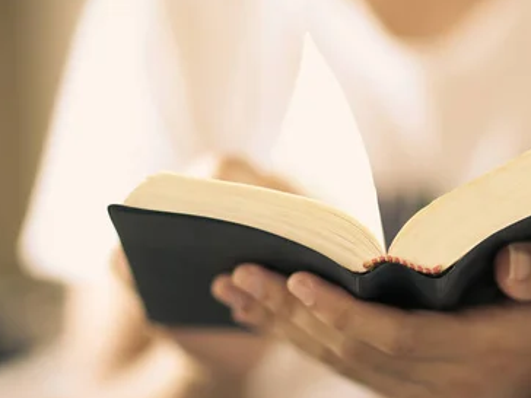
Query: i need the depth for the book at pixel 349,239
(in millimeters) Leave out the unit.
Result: 496
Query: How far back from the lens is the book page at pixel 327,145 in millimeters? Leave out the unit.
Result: 531
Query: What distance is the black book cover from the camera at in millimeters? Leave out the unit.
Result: 524
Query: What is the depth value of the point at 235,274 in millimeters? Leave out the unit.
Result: 543
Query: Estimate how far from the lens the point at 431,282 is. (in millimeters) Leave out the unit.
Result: 502
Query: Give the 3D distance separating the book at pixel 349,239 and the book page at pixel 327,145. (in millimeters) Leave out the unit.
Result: 53
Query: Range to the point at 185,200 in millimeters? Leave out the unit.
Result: 500
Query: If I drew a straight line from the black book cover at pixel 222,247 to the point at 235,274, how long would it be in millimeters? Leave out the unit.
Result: 23
